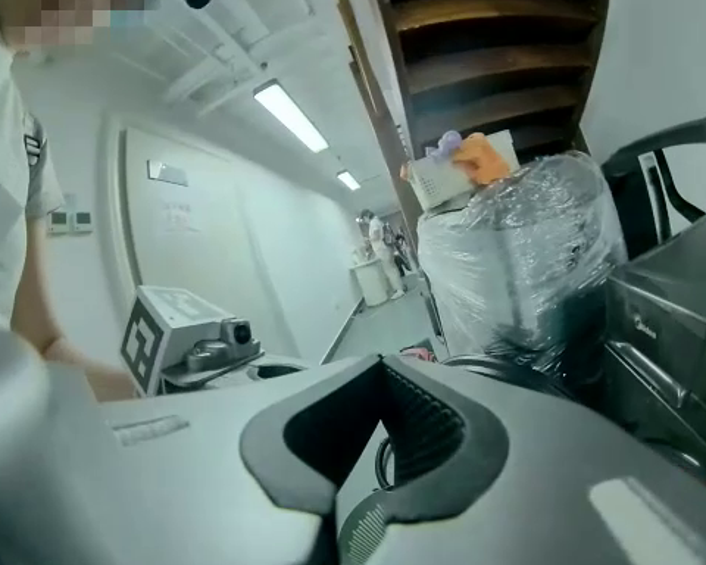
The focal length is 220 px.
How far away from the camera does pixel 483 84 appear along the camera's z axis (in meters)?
0.672

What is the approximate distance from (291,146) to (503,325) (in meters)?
3.013

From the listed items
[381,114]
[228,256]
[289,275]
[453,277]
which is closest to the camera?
[453,277]

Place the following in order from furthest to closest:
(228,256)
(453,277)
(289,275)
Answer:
1. (289,275)
2. (228,256)
3. (453,277)

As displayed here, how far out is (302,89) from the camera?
1.559 meters

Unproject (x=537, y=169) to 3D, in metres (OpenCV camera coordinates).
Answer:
(0.392, -0.234, 0.338)

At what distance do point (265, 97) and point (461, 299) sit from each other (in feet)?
5.561

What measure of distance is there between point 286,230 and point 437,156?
200.2cm

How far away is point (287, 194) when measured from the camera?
248.4 cm

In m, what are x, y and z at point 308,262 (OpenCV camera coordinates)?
(-0.519, -0.223, 2.566)

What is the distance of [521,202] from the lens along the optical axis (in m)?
0.365

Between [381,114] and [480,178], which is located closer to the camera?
[480,178]

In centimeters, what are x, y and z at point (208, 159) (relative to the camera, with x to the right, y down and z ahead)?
(-108.9, -84.7, 135.9)

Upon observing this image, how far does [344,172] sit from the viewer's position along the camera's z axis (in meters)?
3.177

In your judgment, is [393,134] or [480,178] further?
[393,134]

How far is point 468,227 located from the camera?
451 mm

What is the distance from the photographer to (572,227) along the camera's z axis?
0.331 m

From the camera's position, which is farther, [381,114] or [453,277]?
[381,114]

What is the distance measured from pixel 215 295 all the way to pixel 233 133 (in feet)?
4.894

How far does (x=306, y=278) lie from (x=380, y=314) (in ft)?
4.236

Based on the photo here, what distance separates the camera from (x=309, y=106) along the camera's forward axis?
183.5 cm

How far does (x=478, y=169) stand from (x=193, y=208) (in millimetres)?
1520

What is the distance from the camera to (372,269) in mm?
3639
